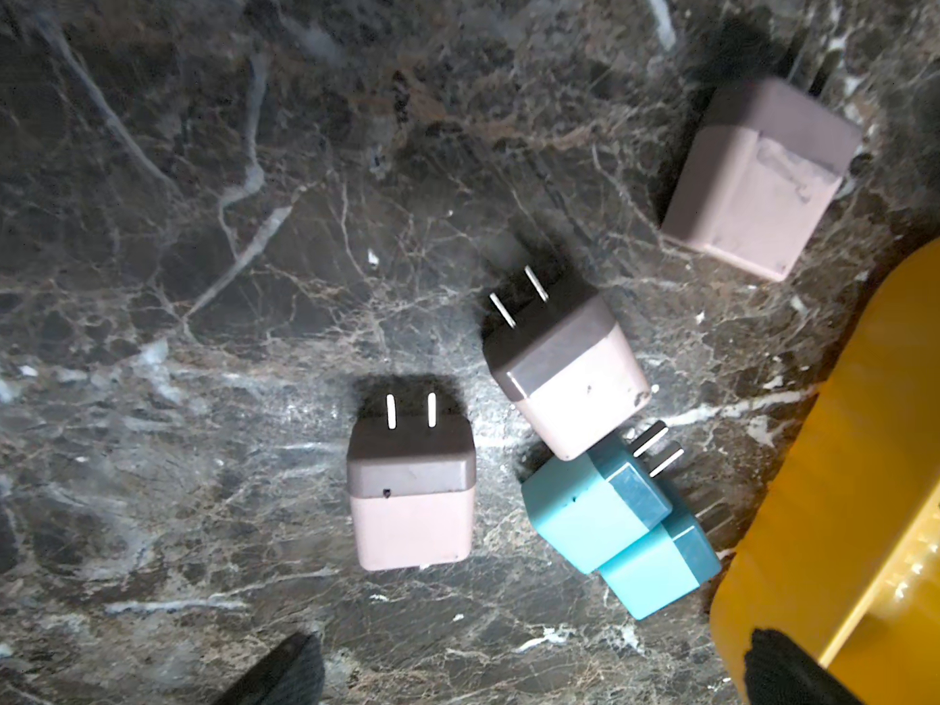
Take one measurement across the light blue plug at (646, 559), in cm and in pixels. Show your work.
Real size: about 4.4 cm
Opposite edges: (609, 586), (698, 522)
Size in pixels = sqrt((698 - 609)^2 + (586 - 522)^2) = 110 px
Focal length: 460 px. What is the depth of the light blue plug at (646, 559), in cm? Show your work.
Distance = focal length * real size / size in pixels = 460 * 4.4 / 110 = 18.4 cm
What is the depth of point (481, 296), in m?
0.154
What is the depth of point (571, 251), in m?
0.155
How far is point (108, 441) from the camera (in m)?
0.146
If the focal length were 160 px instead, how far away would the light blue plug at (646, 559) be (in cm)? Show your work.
Distance = focal length * real size / size in pixels = 160 * 4.4 / 110 = 6.4 cm
